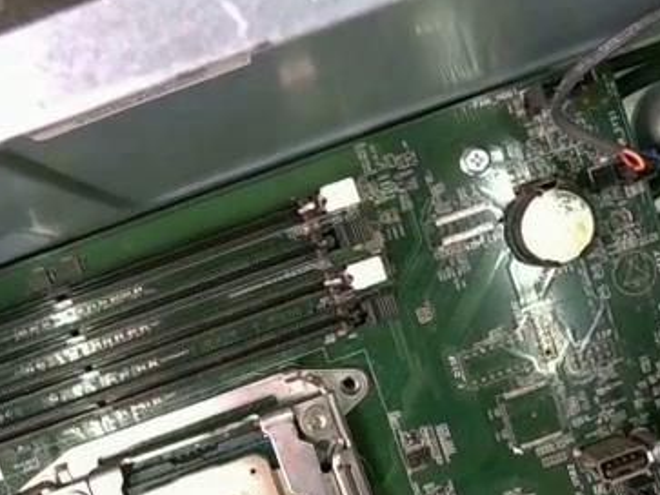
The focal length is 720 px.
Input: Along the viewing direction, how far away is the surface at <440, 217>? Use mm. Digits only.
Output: 201
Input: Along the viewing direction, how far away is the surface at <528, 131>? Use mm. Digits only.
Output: 204
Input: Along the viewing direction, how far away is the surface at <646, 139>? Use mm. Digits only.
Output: 223
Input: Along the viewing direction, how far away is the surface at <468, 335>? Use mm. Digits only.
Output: 202
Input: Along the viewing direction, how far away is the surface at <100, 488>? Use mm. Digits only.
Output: 185
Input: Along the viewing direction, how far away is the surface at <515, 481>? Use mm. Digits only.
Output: 202
